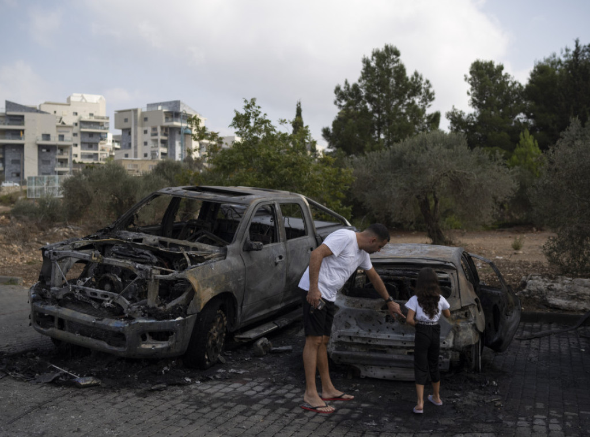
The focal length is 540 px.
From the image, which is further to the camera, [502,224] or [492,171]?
[502,224]

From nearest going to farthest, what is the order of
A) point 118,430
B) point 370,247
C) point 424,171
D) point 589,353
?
1. point 118,430
2. point 370,247
3. point 589,353
4. point 424,171

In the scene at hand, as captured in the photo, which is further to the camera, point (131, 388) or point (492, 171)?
point (492, 171)

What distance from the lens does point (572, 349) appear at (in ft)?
22.5

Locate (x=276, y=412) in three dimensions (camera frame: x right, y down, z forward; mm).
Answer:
(-163, 1686, 4691)

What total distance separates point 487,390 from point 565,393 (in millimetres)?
733

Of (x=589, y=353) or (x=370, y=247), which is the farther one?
(x=589, y=353)

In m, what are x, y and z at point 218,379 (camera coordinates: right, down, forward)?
(-0.79, 1.66, 5.56)

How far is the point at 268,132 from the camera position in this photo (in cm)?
1453

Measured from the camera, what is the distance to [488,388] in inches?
209

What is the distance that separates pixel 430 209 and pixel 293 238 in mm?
14044

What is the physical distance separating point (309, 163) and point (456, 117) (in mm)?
30803

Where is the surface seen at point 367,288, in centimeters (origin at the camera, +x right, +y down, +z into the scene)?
(79, 76, 584)

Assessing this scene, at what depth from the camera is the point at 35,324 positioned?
5.86 m

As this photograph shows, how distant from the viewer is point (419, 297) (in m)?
4.84

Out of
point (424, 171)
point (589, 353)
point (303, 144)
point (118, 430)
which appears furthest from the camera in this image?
point (424, 171)

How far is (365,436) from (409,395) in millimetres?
1110

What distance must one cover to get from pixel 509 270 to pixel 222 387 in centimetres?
921

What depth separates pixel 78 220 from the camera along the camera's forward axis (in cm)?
2306

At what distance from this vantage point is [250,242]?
6.52 metres

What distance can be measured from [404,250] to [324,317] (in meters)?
1.82

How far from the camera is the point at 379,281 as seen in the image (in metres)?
5.27

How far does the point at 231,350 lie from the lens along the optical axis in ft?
21.8
